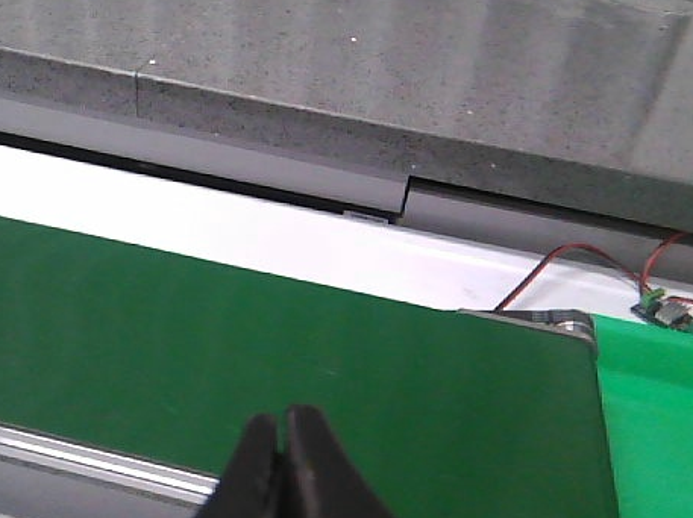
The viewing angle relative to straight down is 54°.
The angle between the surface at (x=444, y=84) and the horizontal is 1°.
